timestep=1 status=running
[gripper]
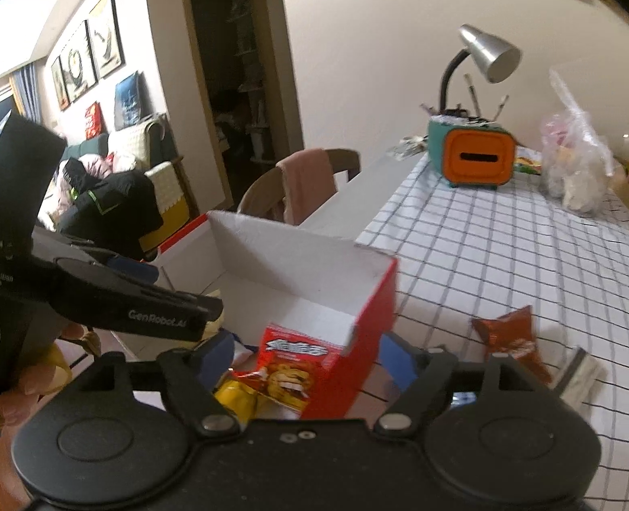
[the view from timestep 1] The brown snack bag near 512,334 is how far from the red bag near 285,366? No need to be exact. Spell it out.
twenty-four centimetres

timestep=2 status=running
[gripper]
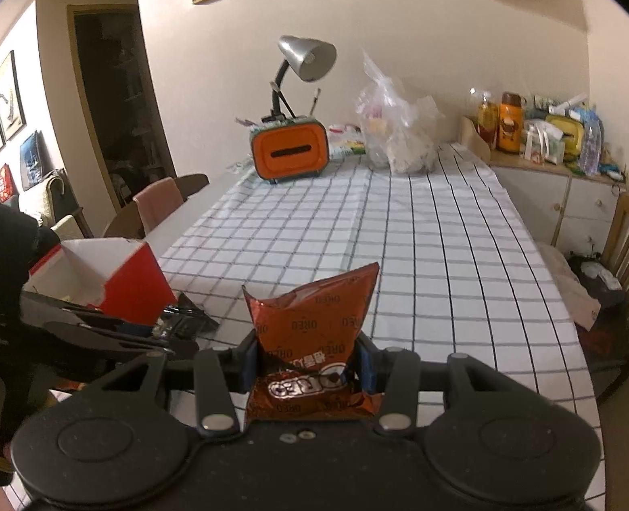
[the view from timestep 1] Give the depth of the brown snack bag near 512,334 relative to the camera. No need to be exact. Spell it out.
twenty-six centimetres

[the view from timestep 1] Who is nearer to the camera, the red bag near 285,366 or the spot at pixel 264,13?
the red bag near 285,366

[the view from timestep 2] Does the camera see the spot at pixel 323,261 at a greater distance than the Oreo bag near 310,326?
yes

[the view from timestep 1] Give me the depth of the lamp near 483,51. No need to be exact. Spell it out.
fifty-three centimetres

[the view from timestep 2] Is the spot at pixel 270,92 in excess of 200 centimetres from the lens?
no

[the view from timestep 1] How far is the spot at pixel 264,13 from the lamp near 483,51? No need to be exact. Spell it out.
two hundred thirty-four centimetres

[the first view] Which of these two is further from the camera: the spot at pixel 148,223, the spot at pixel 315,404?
the spot at pixel 148,223

